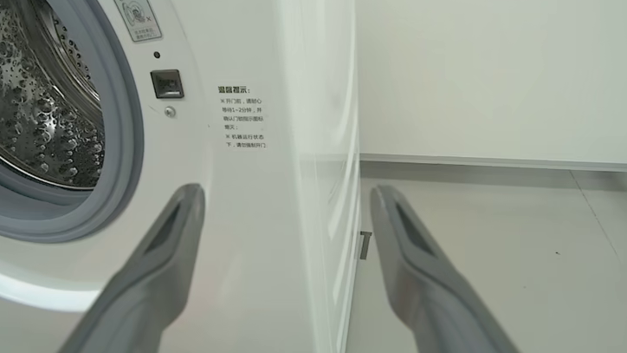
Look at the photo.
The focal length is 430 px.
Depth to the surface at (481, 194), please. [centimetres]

94.3

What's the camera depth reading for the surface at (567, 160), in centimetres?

89.4

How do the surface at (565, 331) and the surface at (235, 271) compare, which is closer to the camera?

surface at (235, 271)

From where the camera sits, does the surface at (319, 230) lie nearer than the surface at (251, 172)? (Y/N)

N.

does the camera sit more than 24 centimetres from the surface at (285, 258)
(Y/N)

Y.

